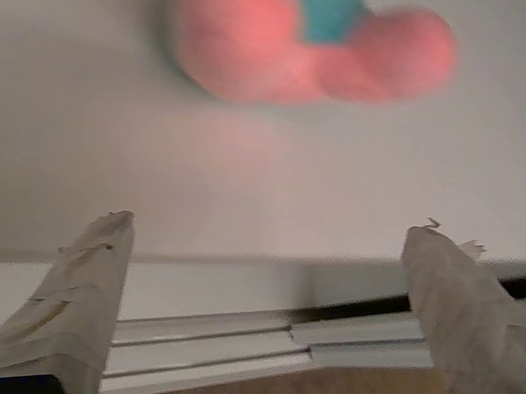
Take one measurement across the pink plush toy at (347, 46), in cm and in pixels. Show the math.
Actual size ≈ 13.1 cm
Endpoints: (173, 46), (455, 46)
Apparent size = 455 − 173 = 282 px
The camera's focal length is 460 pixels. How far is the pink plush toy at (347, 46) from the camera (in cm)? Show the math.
Depth = focal length × actual size ÷ apparent size = 460 × 13.1 ÷ 282 = 21.4 cm
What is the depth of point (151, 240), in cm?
21.0
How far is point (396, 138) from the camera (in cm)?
32.3
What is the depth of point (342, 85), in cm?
22.3
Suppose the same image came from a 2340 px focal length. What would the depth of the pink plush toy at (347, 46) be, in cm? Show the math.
Depth = focal length × actual size ÷ apparent size = 2340 × 13.1 ÷ 282 = 108.7 cm
